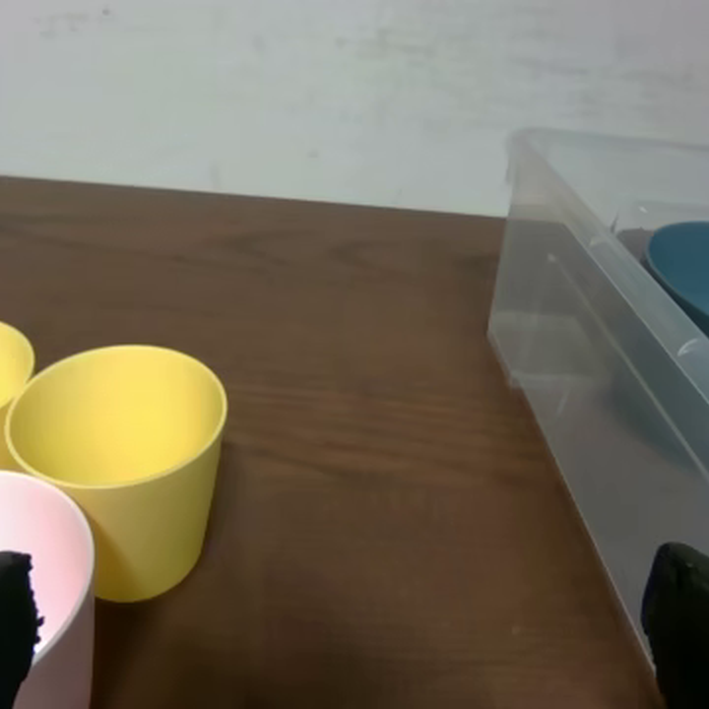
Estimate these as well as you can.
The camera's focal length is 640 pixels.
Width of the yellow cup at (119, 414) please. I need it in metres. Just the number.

0.063

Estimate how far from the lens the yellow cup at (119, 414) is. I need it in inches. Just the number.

10.8

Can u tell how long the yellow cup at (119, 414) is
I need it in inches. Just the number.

3.7

